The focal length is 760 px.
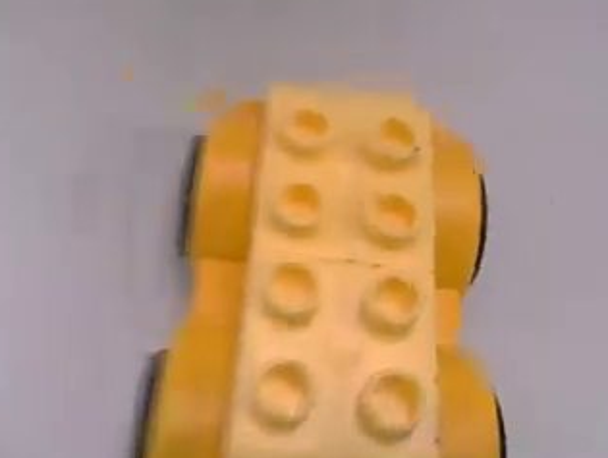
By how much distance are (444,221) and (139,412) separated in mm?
68

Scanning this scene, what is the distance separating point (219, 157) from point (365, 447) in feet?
0.196

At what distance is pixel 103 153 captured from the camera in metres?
0.174

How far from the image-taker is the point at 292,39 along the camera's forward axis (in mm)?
199

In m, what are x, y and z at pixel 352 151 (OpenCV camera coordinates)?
(0.009, -0.014, 0.135)

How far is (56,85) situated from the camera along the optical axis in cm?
18.2

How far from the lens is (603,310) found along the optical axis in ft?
0.559

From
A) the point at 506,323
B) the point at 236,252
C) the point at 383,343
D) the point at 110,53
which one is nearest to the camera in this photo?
the point at 383,343

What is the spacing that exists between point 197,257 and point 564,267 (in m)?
0.086

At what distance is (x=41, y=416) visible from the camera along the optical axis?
0.145 m

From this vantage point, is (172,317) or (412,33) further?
(412,33)

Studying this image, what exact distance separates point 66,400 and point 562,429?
98 mm

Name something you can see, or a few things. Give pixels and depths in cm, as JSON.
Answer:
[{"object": "yellow toy-brick vehicle", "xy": [340, 339], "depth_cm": 11.7}]

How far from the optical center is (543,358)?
0.535 ft

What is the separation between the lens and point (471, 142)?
0.189m

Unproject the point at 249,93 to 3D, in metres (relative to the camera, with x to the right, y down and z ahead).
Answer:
(-0.014, -0.034, 0.188)

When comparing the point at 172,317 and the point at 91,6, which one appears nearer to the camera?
the point at 172,317

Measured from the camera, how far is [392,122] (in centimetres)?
13.9
